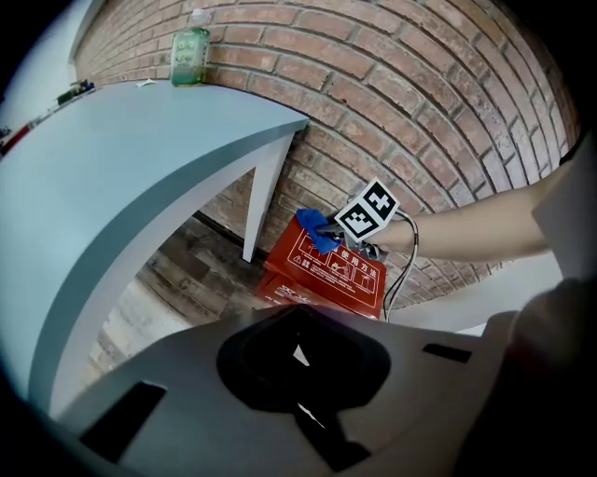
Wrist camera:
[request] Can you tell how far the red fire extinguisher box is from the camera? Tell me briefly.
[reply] 35.2 cm, roughly.
